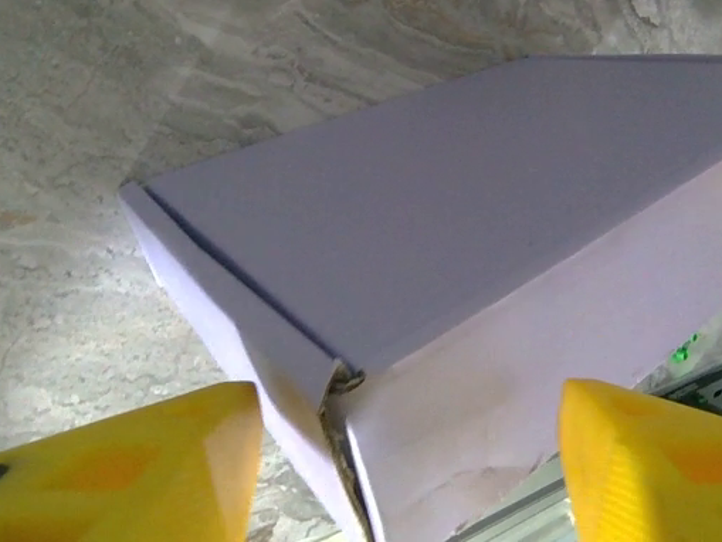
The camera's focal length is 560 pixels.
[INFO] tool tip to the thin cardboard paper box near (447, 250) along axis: 3.0 centimeters.
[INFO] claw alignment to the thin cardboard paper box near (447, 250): Right: 0.8 centimeters; up: 1.4 centimeters.
